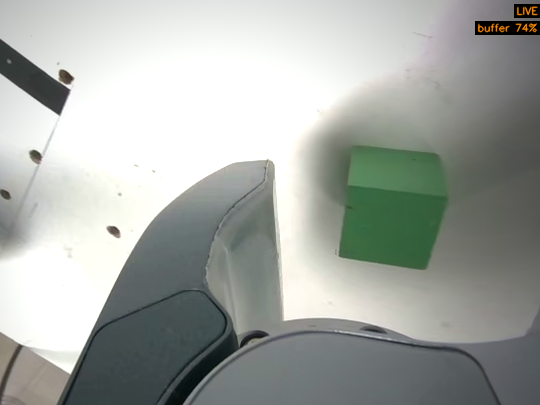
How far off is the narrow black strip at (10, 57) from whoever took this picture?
20.9 centimetres

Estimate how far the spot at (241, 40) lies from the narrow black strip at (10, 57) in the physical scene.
13.1 centimetres

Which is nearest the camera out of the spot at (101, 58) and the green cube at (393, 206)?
the green cube at (393, 206)

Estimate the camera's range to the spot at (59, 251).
29.2 centimetres

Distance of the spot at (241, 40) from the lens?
17.7 centimetres

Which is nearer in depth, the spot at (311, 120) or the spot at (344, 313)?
the spot at (311, 120)

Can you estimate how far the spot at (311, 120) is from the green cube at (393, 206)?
5.9 centimetres

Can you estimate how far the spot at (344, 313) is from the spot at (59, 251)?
21.2 centimetres

